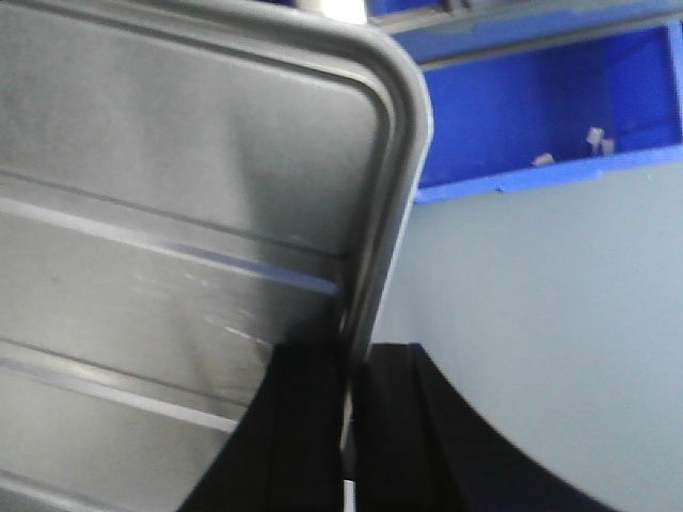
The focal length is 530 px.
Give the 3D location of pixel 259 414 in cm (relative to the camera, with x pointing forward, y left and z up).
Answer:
(8.5, 1.3, -2.8)

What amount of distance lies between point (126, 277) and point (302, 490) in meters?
0.07

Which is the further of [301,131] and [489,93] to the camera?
[489,93]

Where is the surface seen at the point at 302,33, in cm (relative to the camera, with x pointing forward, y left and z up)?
(9.7, 0.7, 3.8)

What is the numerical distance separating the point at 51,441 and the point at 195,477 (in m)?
0.04

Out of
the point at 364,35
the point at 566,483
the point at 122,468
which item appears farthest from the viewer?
the point at 122,468

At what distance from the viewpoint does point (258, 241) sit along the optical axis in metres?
0.11

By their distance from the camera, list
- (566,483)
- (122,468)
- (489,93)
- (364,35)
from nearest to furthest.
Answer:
(566,483) < (364,35) < (122,468) < (489,93)

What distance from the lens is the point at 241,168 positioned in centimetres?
11.0

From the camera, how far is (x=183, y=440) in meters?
0.13

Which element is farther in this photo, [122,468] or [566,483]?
[122,468]

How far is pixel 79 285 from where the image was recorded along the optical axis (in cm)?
11.9

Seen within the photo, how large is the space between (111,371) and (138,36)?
75mm

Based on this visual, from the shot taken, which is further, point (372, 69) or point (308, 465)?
point (372, 69)

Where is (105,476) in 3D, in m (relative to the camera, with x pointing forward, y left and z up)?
(0.136, 0.060, -0.061)

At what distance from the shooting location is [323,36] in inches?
3.78

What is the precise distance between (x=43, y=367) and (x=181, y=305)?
0.134 feet

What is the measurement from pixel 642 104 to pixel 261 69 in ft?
2.27

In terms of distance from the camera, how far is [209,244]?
11.5 centimetres

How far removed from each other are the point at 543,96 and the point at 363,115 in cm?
72.7

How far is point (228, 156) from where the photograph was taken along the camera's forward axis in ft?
0.36

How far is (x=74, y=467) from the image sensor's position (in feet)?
0.45

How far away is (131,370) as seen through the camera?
0.407 ft
